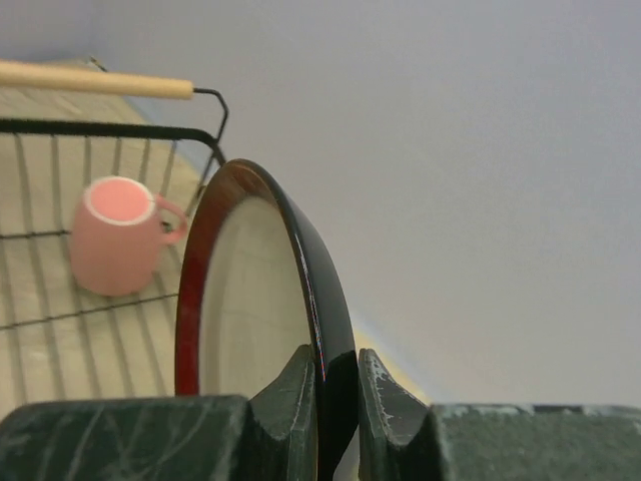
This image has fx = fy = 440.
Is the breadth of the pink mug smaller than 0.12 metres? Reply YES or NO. YES
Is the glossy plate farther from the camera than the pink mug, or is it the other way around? the pink mug
